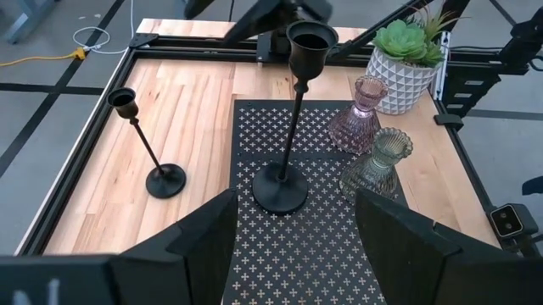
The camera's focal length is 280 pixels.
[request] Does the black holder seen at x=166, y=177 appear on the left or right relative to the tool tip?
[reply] left
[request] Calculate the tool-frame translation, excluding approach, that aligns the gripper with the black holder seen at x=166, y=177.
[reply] left by 19.9 cm; down by 14.5 cm
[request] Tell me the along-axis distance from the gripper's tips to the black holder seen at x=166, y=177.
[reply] 34.2 cm
